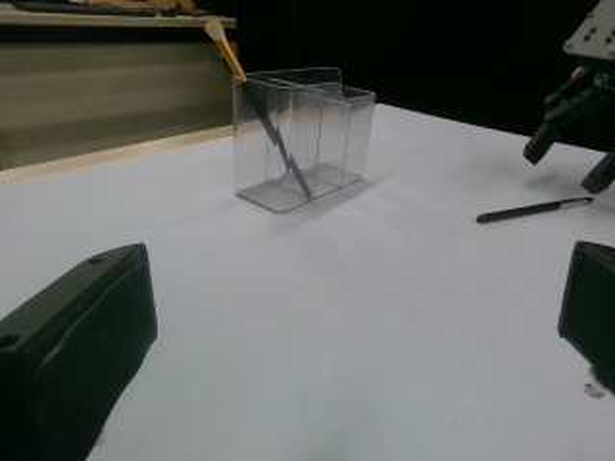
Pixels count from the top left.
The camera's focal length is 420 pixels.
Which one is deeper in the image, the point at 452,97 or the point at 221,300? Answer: My answer is the point at 452,97.
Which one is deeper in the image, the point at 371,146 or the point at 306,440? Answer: My answer is the point at 371,146.
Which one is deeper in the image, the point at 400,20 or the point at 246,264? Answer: My answer is the point at 400,20.
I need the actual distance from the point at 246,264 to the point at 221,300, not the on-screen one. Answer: 40 mm or so.
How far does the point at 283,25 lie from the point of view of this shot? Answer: Depth: 1483 mm.
